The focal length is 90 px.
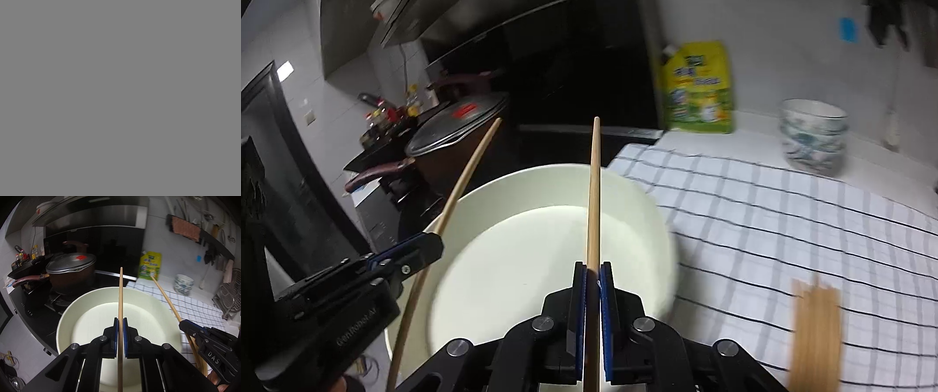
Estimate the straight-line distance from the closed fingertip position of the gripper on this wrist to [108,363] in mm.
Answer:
121

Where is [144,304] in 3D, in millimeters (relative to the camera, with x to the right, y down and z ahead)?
(81, 23, 297)

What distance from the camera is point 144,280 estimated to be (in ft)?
1.760

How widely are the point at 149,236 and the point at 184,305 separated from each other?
1.385 feet

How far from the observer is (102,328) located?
238 mm

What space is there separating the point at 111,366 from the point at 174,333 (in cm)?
17.2

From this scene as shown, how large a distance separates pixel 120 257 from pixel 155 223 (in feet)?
0.993

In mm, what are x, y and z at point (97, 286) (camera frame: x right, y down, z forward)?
(-91, -44, 362)

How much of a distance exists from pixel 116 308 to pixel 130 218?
436 mm

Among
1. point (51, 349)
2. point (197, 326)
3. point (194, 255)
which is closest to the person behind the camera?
point (197, 326)

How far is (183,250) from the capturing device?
40.7 cm

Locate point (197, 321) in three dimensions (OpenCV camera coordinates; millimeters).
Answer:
(352, 111, 303)

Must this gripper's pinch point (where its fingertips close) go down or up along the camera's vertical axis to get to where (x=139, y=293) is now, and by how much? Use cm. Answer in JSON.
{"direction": "up", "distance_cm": 4.5}

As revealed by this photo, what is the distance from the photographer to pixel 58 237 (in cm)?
47.5

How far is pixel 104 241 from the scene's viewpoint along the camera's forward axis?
0.444m

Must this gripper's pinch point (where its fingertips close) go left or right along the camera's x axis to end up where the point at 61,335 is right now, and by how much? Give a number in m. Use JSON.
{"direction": "left", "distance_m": 0.128}

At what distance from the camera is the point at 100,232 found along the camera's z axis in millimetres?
416

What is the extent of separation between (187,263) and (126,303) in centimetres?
48.0

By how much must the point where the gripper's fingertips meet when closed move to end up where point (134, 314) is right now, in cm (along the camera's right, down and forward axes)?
(4.5, 1.9, 15.8)

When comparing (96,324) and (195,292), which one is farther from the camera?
(195,292)

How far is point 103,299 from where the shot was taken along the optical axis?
30.1 centimetres

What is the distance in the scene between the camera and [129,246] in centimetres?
43.2

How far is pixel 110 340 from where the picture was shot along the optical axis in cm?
7.8

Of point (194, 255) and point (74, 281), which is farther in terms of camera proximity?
point (194, 255)

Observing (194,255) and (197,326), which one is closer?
(197,326)

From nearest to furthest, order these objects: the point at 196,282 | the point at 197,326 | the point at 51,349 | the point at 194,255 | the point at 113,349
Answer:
the point at 113,349 → the point at 197,326 → the point at 51,349 → the point at 194,255 → the point at 196,282

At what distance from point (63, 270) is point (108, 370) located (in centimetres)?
27.5
